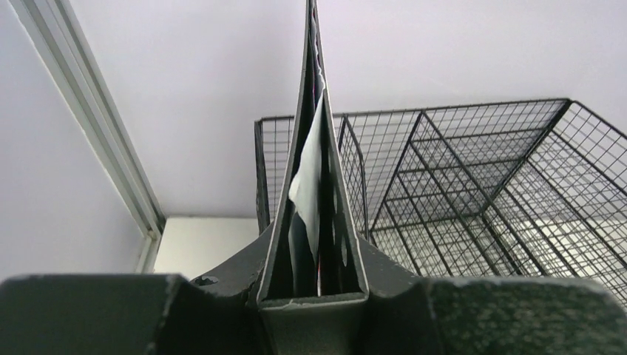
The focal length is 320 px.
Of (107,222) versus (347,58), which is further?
(107,222)

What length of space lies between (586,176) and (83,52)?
0.679 metres

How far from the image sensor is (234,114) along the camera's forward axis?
386 millimetres

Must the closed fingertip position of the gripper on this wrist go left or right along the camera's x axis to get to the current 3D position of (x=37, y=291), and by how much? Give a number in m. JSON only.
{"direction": "left", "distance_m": 0.027}

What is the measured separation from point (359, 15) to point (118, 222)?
40.2 centimetres

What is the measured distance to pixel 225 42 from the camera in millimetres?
322

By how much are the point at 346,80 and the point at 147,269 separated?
15.59 inches

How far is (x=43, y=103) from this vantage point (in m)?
0.287

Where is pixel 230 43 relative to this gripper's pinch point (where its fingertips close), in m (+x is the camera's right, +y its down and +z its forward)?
(-0.087, -0.157, 0.173)

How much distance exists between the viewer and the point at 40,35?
10.80 inches

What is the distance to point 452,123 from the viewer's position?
407 mm

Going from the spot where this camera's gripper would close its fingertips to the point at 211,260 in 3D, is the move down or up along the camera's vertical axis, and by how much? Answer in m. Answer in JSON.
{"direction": "down", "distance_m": 0.101}

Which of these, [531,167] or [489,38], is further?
[531,167]

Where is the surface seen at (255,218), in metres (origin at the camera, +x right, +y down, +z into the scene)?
(-0.104, 0.063, 0.535)

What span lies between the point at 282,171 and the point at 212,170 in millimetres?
100

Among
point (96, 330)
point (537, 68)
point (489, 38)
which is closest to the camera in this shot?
point (96, 330)

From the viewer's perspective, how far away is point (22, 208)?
10.72 inches

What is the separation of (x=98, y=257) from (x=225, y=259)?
0.161 metres

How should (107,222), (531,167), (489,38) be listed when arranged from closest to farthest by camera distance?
(489,38) < (107,222) < (531,167)

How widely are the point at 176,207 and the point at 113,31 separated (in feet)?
0.906

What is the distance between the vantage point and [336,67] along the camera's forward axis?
351 millimetres

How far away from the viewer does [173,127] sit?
1.293 feet

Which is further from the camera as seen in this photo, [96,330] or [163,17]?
[163,17]

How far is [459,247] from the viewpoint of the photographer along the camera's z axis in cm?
53.9

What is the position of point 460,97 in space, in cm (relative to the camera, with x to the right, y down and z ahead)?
(17.4, -10.2, 39.1)

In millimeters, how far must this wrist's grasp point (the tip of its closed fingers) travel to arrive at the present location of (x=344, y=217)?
60

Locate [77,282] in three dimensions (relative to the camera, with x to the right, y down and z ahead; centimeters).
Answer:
(-2.5, 1.1, 3.3)
